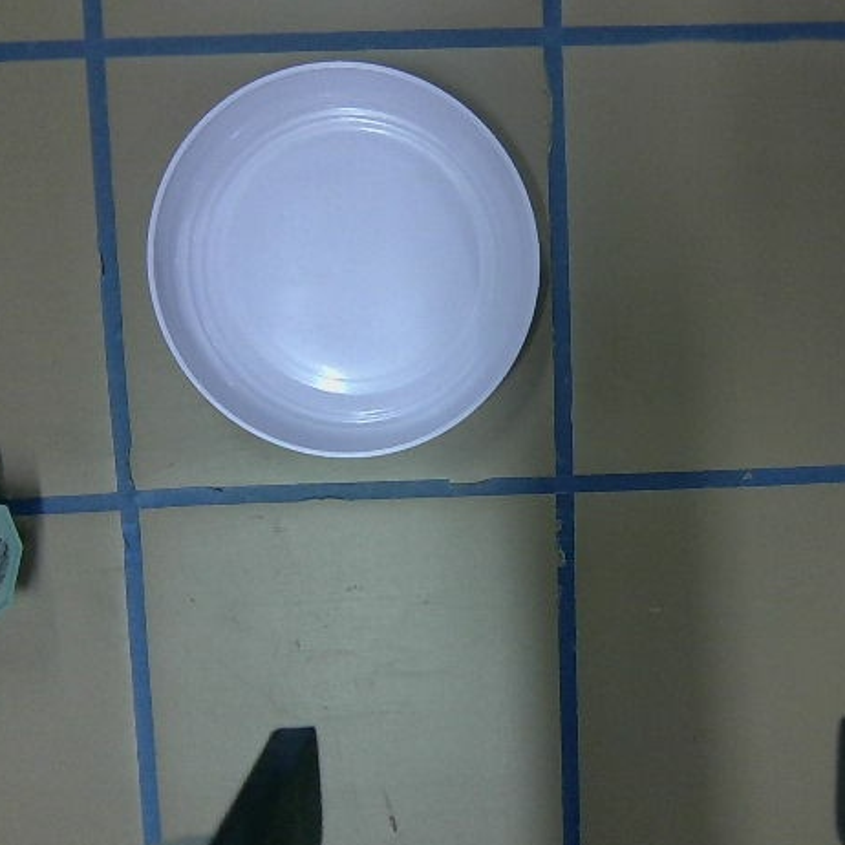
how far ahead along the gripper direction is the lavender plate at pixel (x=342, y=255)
30.7 centimetres.

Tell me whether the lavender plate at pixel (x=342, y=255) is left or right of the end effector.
Left.

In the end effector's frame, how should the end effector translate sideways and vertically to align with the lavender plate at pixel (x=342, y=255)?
10.3 centimetres to the left / 12.0 centimetres up.

